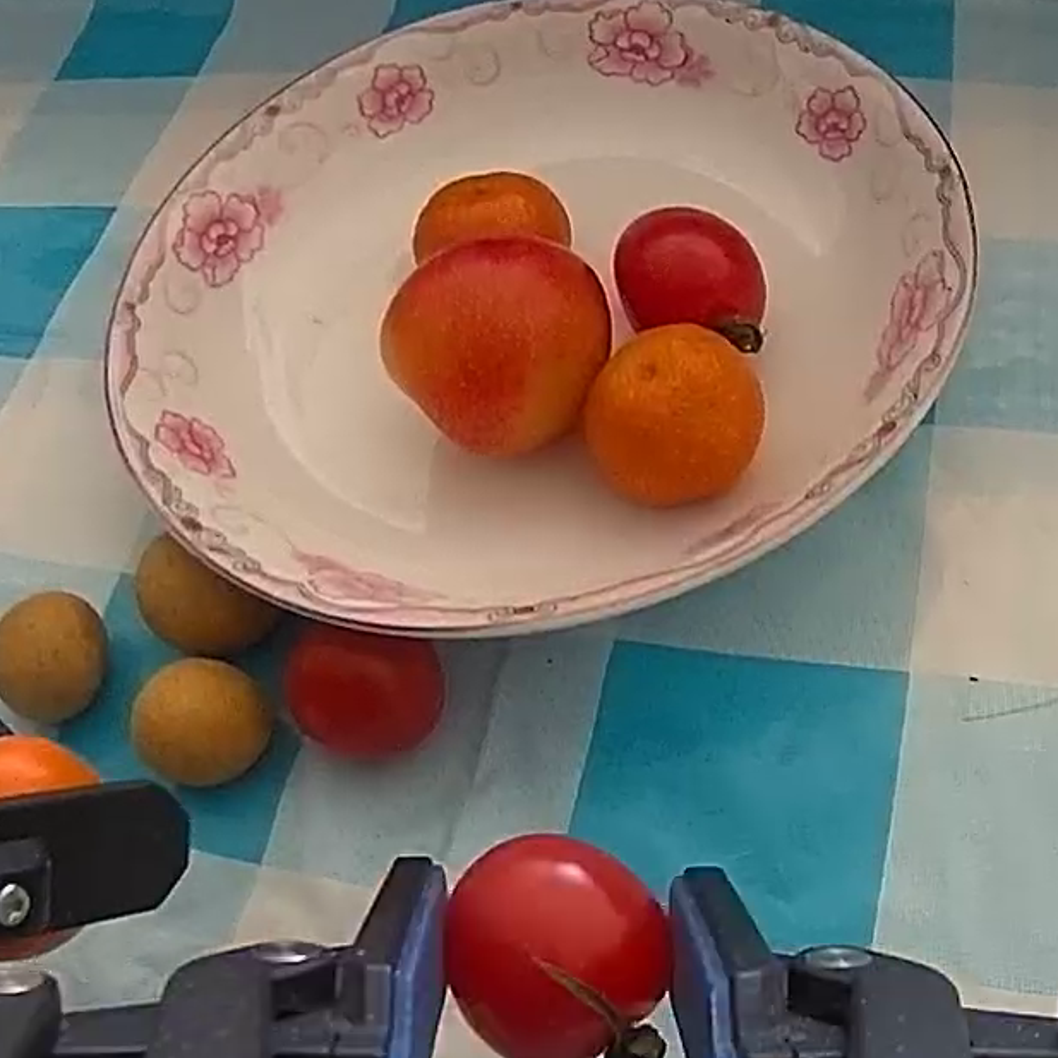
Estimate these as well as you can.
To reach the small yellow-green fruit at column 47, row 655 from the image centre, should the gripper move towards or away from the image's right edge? away from
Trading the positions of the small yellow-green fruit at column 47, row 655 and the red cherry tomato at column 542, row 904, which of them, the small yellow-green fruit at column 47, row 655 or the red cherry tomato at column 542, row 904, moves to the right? the small yellow-green fruit
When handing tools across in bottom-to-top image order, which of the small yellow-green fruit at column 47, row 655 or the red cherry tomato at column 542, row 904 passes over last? the small yellow-green fruit
